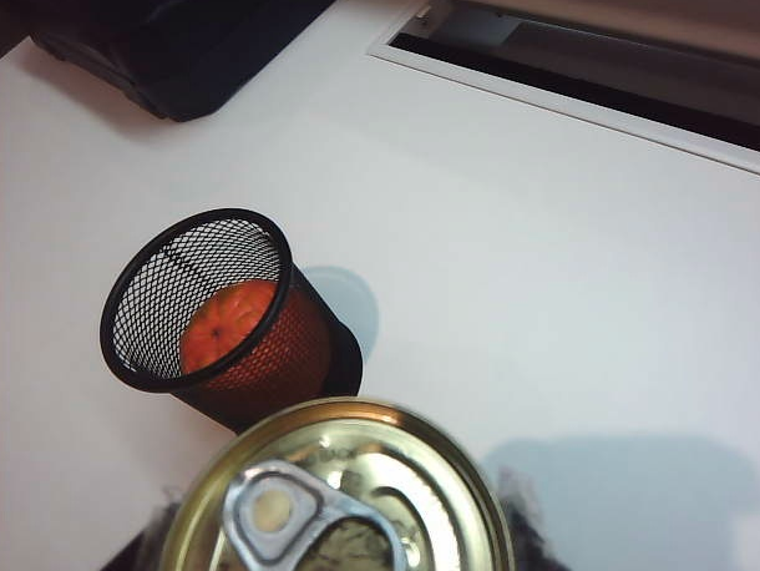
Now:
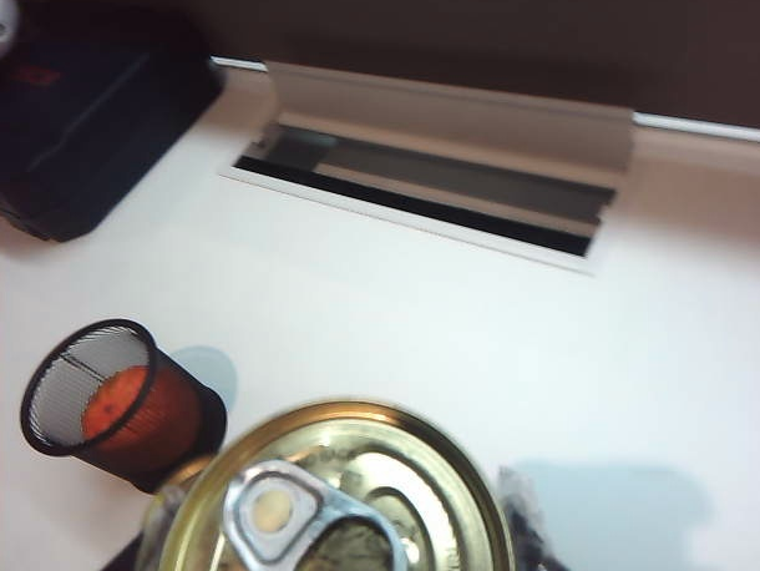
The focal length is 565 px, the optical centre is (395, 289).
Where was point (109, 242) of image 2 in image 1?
[232, 126]
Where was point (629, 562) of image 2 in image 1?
out of view
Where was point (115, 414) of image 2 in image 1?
[225, 342]
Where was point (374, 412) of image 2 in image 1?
moved
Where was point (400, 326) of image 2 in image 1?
[622, 276]
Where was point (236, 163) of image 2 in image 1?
[392, 42]
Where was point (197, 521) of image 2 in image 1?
on the gripper
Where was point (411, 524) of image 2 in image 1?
moved
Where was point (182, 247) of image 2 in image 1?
[318, 140]
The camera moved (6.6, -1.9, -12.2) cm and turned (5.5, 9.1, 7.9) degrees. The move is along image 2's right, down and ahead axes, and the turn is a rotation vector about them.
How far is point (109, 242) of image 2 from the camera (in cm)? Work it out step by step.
Same point in image 1: (232, 126)
Lens distortion: small
With the camera's turn undone = (232, 126) rotated by (-5.5, -9.1, -7.9) degrees = (116, 206)
Disparity in y = 206 - 242 = -36 px
Pixels from centre = 206 - 289 = -83 px
Depth = (focal length · move down - pixels from centre · move ahead) / disparity = (565 · (-1.9) - (-83) · (-12.2)) / (-36) = (-1073.5 - 1012.6) / (-36) = -2086.1 / (-36) = 57.9 cm
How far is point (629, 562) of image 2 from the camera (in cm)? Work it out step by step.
Same point in image 1: out of view, so can't triangulate
Depth by eye ≈ 30.9 cm
